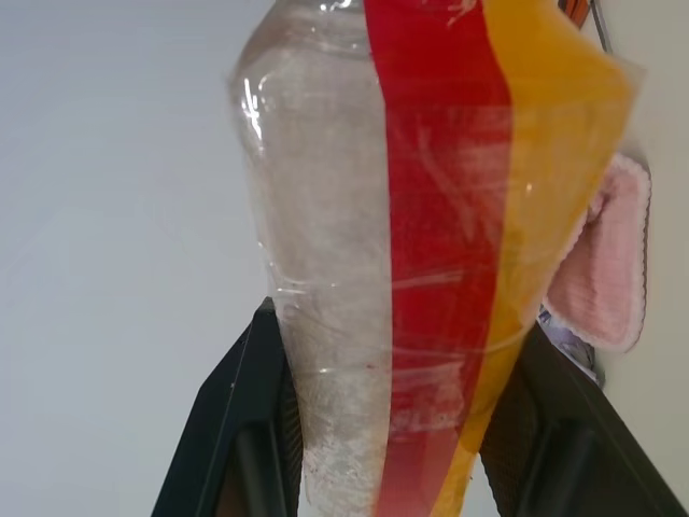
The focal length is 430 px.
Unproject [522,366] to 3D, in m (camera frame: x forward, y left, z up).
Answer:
(0.064, -0.026, -0.016)

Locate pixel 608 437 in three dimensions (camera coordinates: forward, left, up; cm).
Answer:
(6.1, -3.8, -2.5)

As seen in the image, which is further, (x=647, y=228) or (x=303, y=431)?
(x=647, y=228)

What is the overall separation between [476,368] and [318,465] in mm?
37

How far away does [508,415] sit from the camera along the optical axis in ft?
0.214

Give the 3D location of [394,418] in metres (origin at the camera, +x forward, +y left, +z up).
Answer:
(0.068, -0.008, -0.025)

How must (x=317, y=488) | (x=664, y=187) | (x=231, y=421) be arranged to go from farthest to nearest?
(x=664, y=187)
(x=317, y=488)
(x=231, y=421)

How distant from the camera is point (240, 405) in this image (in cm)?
6.0

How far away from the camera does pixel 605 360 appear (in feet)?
1.335

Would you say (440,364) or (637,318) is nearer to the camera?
(440,364)

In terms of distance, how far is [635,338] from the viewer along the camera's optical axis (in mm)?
360

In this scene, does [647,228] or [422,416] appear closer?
[422,416]

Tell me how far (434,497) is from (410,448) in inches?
0.67

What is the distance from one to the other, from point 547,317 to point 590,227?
102mm

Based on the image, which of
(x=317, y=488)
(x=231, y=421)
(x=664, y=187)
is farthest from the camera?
(x=664, y=187)

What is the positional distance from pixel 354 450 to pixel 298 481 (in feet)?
0.043

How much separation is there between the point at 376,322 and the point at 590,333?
1.358 feet

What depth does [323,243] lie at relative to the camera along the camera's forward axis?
60mm

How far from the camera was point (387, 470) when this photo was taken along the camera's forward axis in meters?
0.074

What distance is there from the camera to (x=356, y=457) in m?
0.074

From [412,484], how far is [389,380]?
26 mm

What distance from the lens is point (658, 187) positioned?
13.61 inches

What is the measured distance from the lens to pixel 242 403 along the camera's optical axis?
6.1 cm
